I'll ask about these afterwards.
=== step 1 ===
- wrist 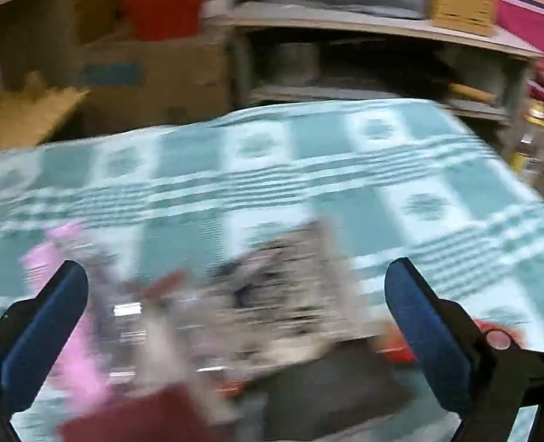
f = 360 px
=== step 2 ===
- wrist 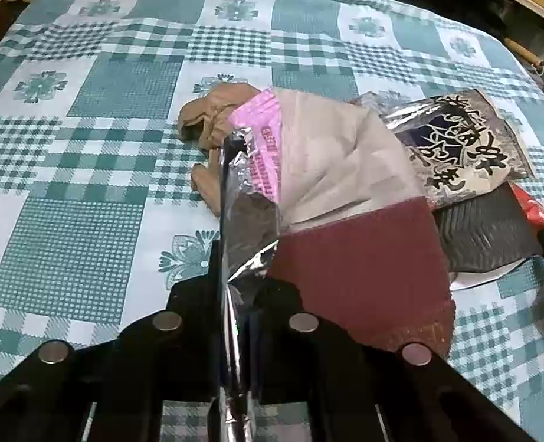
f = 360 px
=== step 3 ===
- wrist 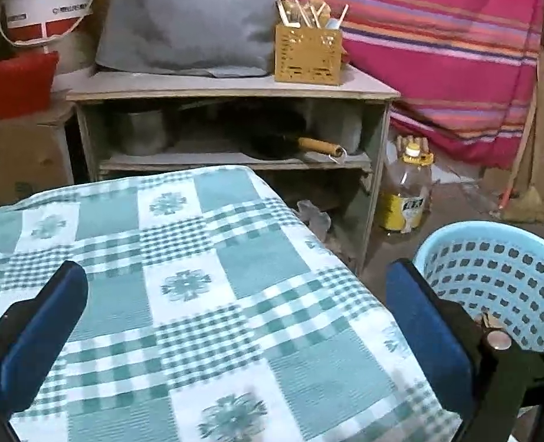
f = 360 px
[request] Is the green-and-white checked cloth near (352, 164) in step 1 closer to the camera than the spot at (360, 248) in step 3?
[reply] yes
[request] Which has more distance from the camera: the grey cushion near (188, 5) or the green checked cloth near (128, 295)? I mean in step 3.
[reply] the grey cushion
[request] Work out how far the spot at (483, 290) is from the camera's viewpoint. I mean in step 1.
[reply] 265 mm
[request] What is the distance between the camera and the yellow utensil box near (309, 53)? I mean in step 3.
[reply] 753 mm
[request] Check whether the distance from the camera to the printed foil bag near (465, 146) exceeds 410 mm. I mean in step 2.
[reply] no
